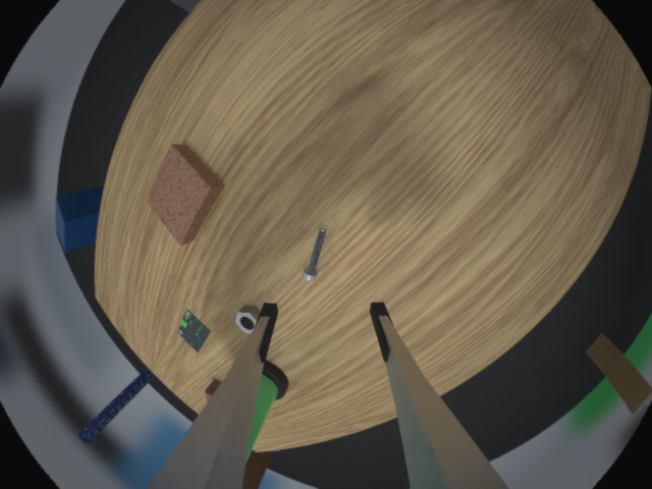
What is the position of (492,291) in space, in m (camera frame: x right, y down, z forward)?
(0.190, 0.054, 0.204)

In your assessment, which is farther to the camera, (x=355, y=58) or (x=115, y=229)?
(x=115, y=229)

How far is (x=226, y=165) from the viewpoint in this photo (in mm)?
223

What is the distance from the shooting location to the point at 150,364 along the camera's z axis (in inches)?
16.50

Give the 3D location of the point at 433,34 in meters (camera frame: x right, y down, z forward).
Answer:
(0.112, -0.218, 0.140)

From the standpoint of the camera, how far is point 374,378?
0.267m

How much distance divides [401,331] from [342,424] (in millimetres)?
243

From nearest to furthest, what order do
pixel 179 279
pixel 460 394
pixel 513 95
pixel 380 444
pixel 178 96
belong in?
pixel 513 95 < pixel 178 96 < pixel 179 279 < pixel 460 394 < pixel 380 444

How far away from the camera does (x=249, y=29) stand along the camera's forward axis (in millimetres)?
170

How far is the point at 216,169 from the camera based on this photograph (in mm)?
227

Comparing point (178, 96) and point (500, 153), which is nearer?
point (500, 153)

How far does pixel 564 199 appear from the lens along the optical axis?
0.153m

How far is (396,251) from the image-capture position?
214 millimetres

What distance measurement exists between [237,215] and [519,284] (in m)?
0.340

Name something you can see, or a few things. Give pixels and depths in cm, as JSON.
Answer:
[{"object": "bolt", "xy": [311, 271], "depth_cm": 22.6}, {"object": "nut", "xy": [245, 321], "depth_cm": 26.9}, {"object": "box", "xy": [183, 193], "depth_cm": 21.4}, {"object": "card", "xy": [193, 330], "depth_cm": 31.3}]

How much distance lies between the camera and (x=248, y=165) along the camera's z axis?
21.9 cm

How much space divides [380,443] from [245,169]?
108.92 inches

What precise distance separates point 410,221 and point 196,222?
0.766 ft
